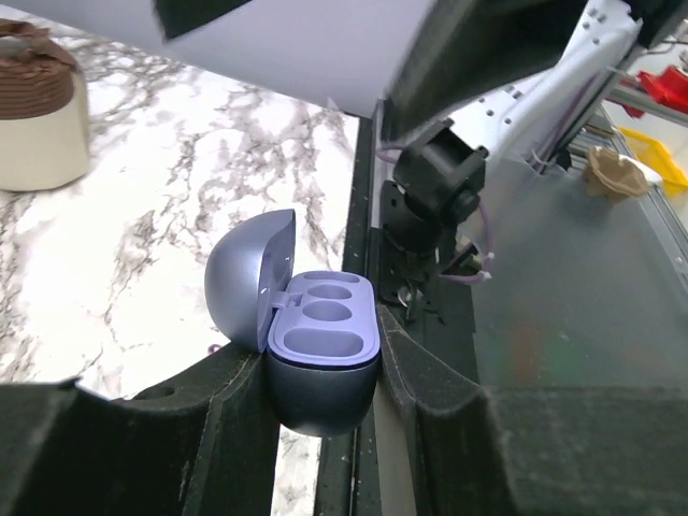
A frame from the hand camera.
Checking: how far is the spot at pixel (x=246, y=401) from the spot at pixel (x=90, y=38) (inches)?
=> ~28.0 in.
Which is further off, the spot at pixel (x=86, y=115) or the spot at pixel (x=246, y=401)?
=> The spot at pixel (x=86, y=115).
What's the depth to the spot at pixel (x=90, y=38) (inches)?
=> ~23.2 in.
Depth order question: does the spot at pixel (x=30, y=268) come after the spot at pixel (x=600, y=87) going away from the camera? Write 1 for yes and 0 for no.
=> 0
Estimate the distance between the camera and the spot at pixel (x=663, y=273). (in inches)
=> ~25.4 in.
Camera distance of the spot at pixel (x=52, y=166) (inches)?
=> ~15.4 in.
